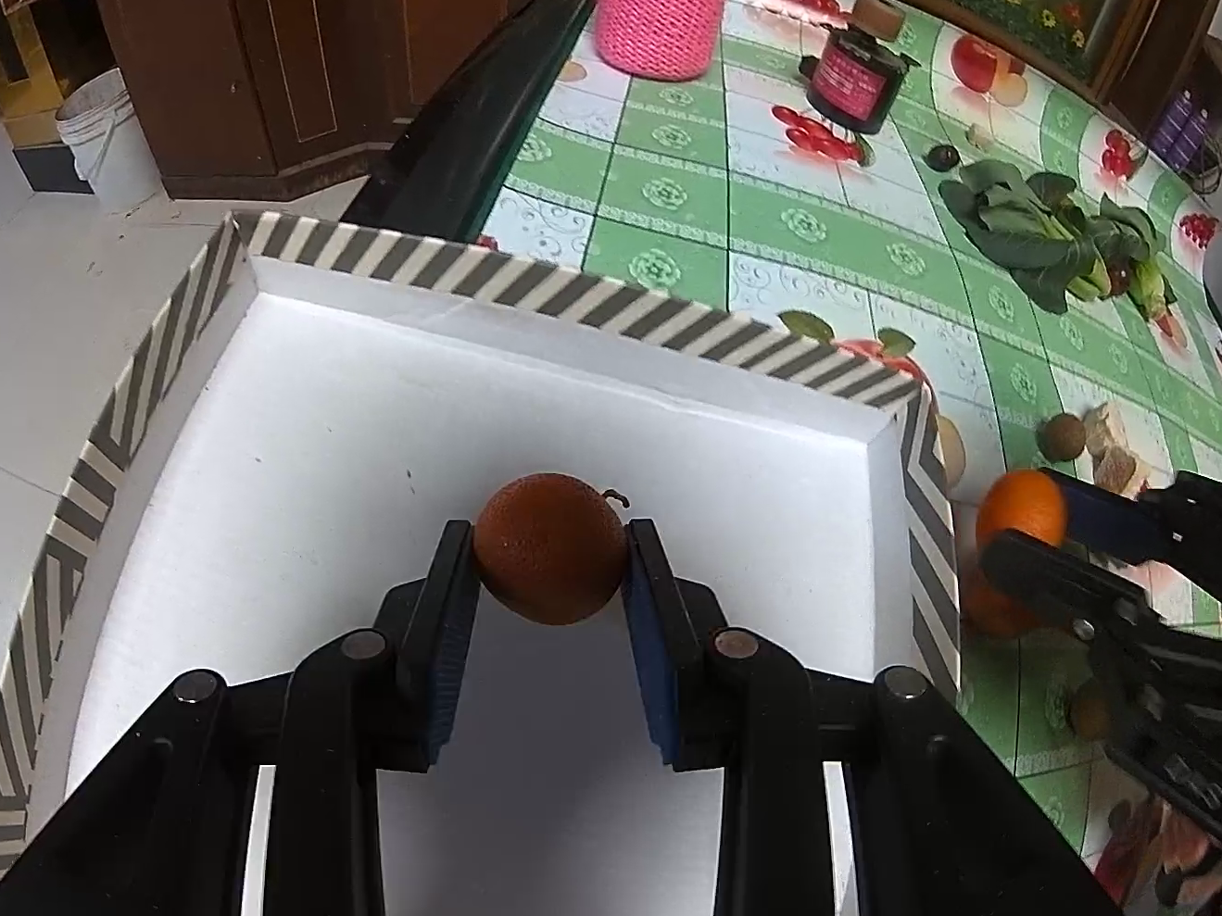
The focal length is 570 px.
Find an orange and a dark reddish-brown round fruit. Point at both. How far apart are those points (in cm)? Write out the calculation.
Orange: pixel (1026, 502), depth: about 11.2 cm
Dark reddish-brown round fruit: pixel (547, 540), depth: about 10.4 cm
Difference across the image: about 13.0 cm
Depth difference = 11.2 - 10.4 = 0.8 cm
Distance = sqrt(difference across the image^2 + depth difference^2) = sqrt(13.0^2 + 0.8^2) = 13.0 cm
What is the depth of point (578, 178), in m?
0.243
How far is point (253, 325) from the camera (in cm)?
16.6
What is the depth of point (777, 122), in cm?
29.5
